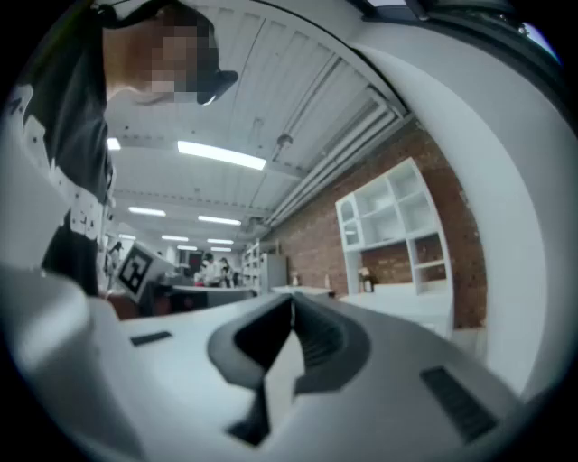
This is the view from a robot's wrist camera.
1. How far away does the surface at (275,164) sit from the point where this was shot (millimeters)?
~2239 mm.
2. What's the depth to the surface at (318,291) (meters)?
~1.987 m.
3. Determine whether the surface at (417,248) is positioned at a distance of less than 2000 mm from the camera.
Yes.
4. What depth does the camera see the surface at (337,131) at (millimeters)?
~1718 mm.
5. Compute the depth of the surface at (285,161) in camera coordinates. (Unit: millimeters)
~2282 mm.
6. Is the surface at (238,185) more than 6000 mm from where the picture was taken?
No.
